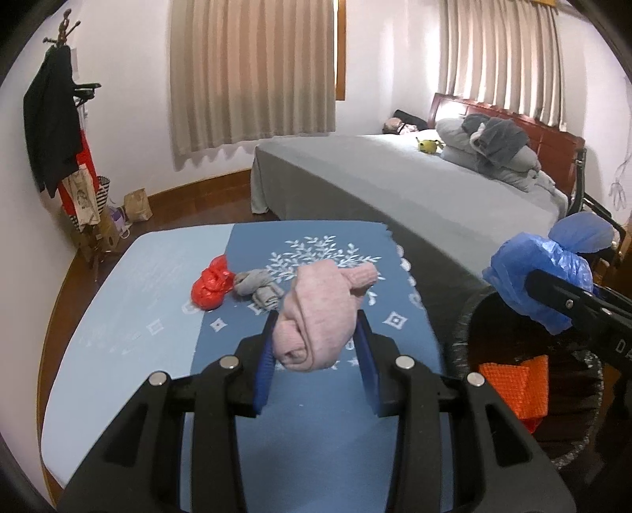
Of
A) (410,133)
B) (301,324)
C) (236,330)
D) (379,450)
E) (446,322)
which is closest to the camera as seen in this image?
(301,324)

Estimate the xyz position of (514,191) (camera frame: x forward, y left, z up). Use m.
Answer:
(0.992, -1.105, 0.384)

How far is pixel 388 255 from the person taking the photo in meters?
0.432

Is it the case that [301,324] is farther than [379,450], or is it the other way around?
[379,450]

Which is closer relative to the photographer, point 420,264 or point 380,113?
point 420,264

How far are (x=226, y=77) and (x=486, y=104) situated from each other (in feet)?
8.123

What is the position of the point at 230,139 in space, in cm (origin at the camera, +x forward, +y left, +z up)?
(180.4, 74.3, 102.3)

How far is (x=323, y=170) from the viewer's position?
3.421 ft

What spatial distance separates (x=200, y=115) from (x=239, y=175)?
0.700m

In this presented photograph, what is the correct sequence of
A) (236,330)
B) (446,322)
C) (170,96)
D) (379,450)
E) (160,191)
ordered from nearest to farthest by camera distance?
(379,450), (236,330), (446,322), (170,96), (160,191)

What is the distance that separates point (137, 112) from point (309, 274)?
2183 millimetres

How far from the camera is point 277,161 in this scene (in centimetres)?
135.1

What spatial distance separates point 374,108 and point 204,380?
3108 mm

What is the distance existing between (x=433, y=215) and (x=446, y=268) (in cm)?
18.4

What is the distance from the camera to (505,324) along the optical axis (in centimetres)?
32.4

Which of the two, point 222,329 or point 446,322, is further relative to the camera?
point 446,322

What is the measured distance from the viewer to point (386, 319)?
0.314m

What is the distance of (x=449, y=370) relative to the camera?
237 millimetres

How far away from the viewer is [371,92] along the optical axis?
2315mm

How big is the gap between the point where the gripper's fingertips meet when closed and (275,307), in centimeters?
20.4

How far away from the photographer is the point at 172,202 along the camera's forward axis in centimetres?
185.6

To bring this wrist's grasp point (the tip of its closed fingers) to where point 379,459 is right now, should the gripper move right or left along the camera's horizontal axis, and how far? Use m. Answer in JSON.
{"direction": "right", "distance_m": 0.060}

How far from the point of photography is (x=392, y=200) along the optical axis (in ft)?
2.512

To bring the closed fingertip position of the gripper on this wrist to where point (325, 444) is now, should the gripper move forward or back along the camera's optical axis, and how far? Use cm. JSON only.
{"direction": "forward", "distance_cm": 5.4}

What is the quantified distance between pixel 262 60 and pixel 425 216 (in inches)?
76.86

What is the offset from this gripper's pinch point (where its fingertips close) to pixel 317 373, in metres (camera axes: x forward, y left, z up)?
(0.121, 0.000, -0.093)

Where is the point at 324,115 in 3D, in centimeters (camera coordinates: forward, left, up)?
(209.2, -6.3, 142.3)
